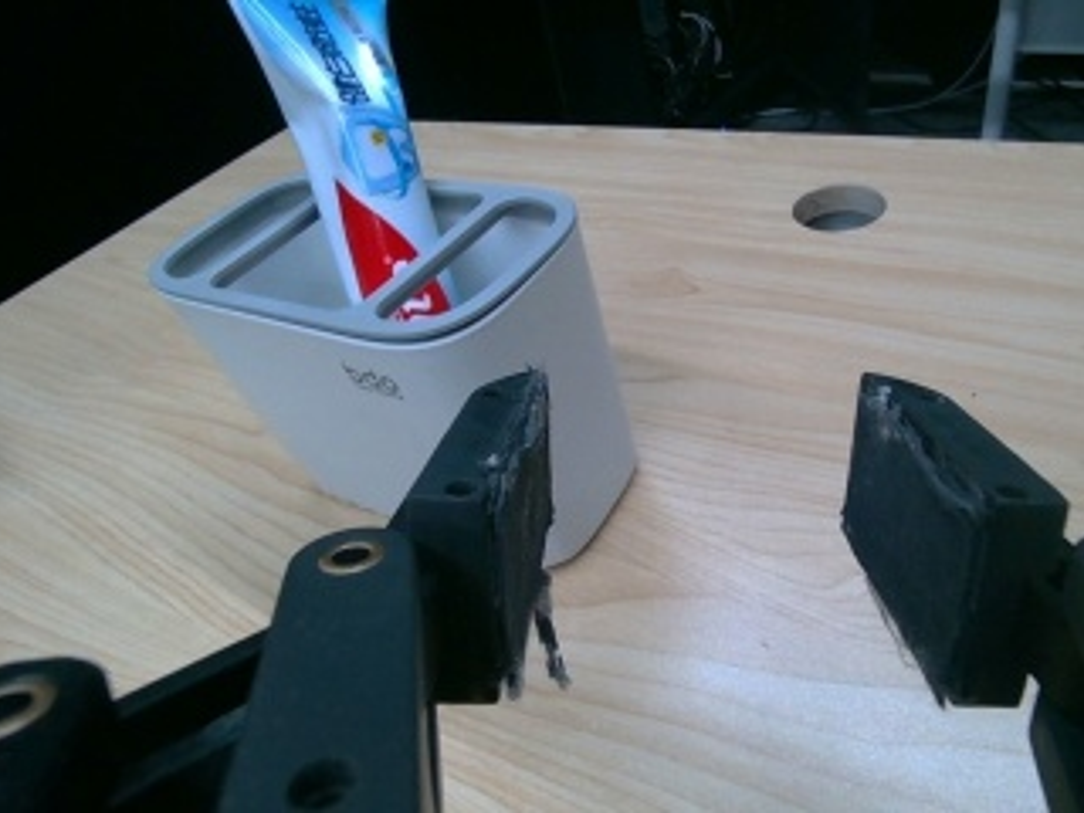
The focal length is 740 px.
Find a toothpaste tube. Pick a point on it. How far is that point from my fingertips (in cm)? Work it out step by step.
Where the fingertips would meet: at (700, 449), depth ≈ 11.2 cm
Toothpaste tube: at (316, 38), depth ≈ 23.3 cm
Forward = object depth - fingertip depth = 23.3 - 11.2 = 12.1 cm
Right of the fingertips ≈ -11.3 cm
Down from the fingertips ≈ -12.4 cm
Total distance = sqrt(forward^2 + right^2 + down^2) = sqrt(12.1^2 + (-11.3)^2 + (-12.4)^2) = 20.7 cm
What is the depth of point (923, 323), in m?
0.322
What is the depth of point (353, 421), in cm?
23.9
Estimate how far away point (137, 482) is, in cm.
35.1
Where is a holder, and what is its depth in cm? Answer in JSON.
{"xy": [357, 381], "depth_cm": 21.4}
